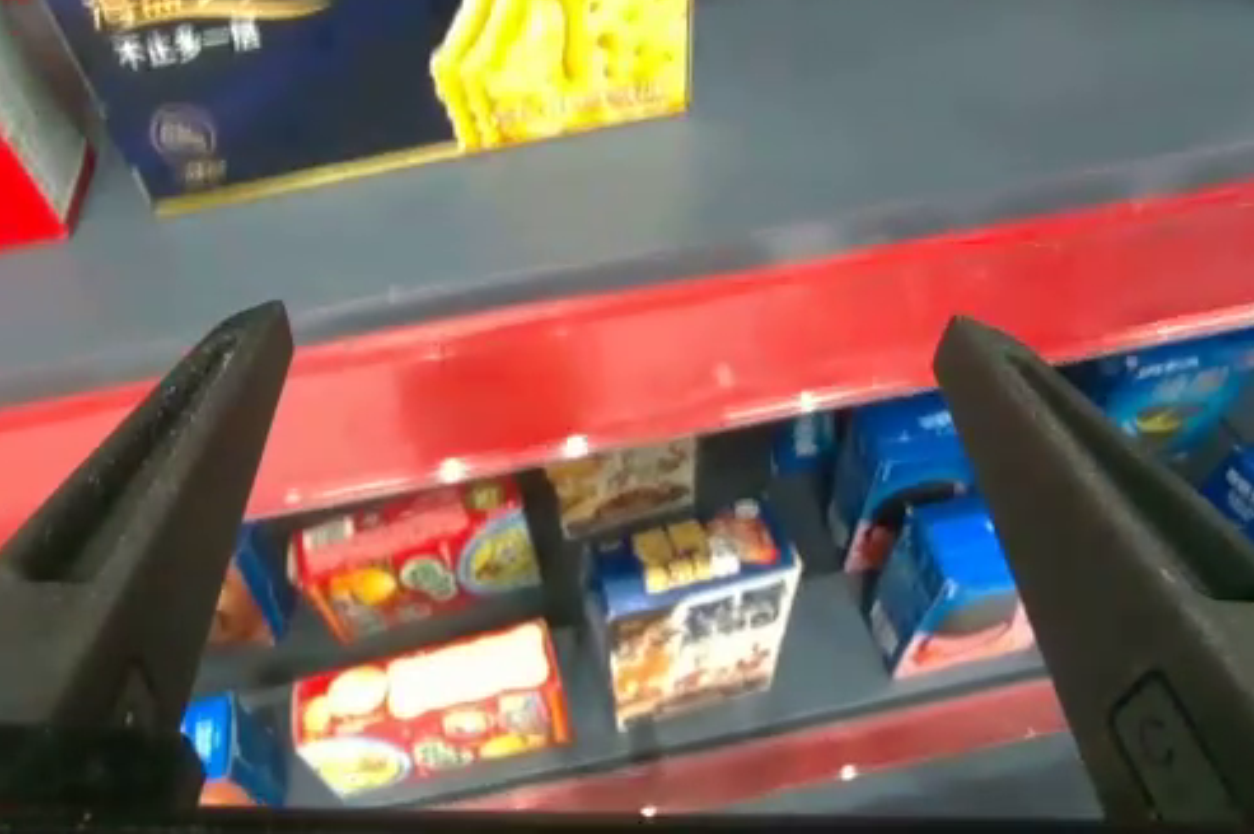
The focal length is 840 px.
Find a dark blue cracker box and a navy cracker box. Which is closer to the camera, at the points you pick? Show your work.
Dark blue cracker box: at (944, 614), depth ≈ 46.4 cm
Navy cracker box: at (311, 49), depth ≈ 21.5 cm
Comparison: 21.5 < 46.4
Closer to the camera: navy cracker box
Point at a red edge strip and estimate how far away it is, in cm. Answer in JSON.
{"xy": [426, 403], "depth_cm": 21.2}
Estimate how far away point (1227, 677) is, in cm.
6.8
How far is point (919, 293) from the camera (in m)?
0.215
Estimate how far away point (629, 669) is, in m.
0.457
